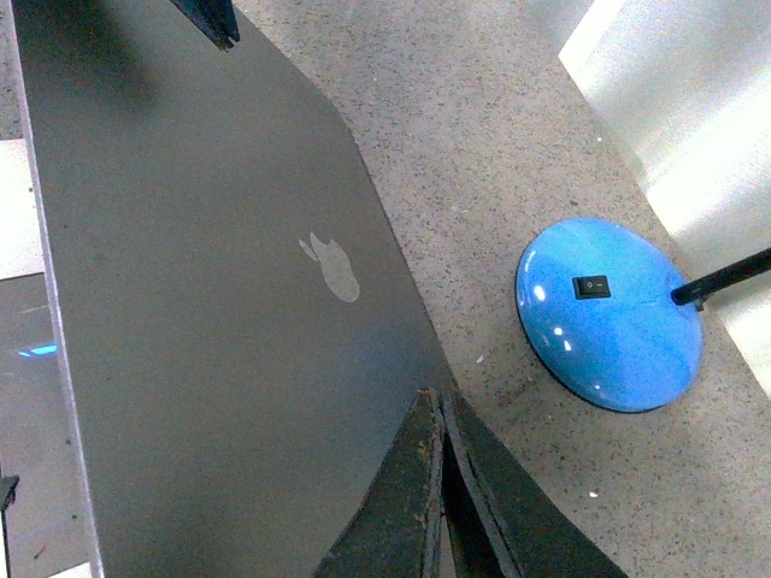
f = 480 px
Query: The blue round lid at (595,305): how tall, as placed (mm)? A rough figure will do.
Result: about 31 mm
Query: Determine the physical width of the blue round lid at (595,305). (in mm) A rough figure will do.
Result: about 138 mm
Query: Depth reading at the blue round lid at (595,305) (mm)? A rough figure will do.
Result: about 300 mm
